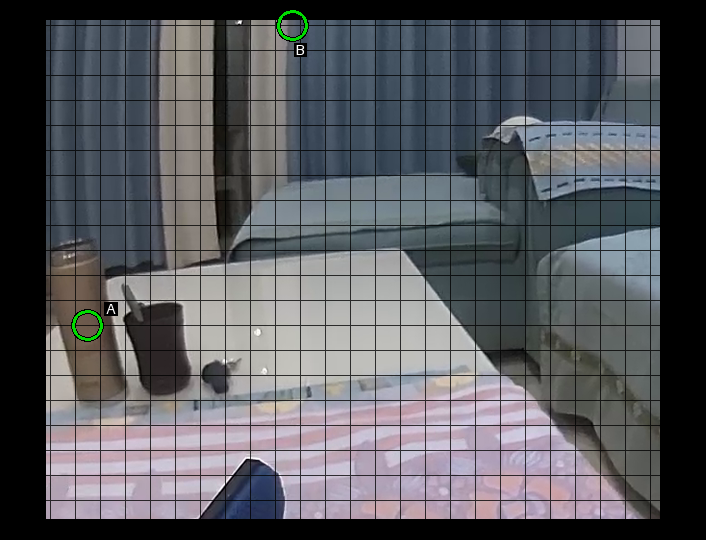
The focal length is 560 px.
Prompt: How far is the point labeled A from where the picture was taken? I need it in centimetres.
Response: 59.7

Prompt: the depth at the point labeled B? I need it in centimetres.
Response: 222.0

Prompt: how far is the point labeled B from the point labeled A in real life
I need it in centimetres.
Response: 194.7

